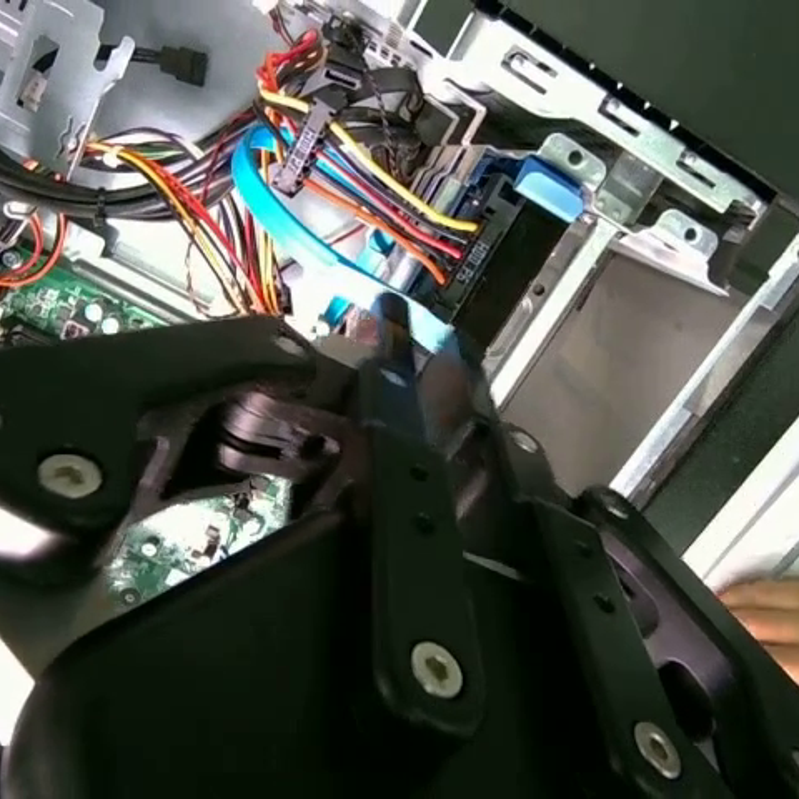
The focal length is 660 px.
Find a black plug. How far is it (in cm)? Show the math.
Pixel: (180, 62)
Edge pixels: (159, 59), (207, 71)
Size in the image = sqrt((207 - 159)**2 + (71 - 59)**2) = 49 px
True size ~ 2.1 cm
Depth = focal length * true size / size in the image = 660 * 2.1 / 49 = 28.3 cm
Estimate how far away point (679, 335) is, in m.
0.218
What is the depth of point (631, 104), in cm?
14.5
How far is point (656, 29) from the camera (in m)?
0.136
